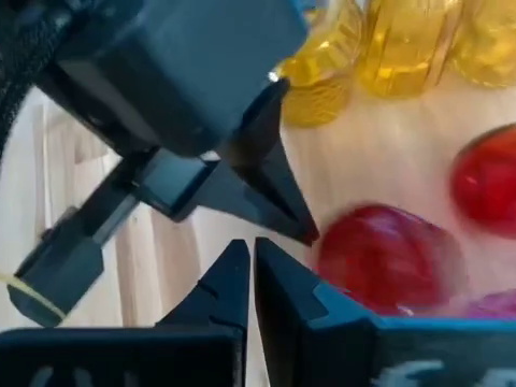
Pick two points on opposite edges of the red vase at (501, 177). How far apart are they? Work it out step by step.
Physical span ≈ 6.1 cm
Endpoints: (501, 128), (501, 235)
Span in pixels = 235 - 128 = 107 px
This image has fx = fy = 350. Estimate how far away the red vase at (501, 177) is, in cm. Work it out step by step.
Depth = focal length * physical span / span in pixels = 350 * 6.1 / 107 = 20.0 cm
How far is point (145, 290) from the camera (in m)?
0.34
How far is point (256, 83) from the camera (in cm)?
8.2
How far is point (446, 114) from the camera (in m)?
0.25
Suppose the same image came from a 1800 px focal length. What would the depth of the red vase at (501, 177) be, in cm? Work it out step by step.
Depth = focal length * physical span / span in pixels = 1800 * 6.1 / 107 = 102.6 cm
